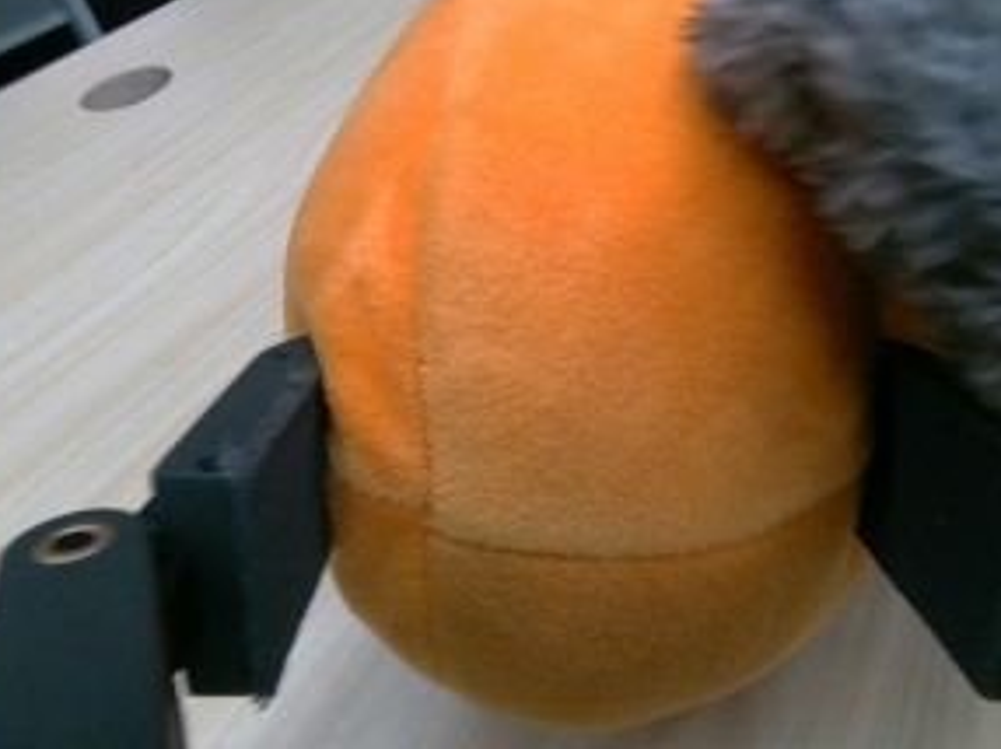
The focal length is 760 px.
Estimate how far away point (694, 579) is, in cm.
7.7
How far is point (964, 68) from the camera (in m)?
0.069
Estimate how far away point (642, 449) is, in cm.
7.5
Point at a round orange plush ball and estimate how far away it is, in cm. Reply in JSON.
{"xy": [572, 344], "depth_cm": 7.4}
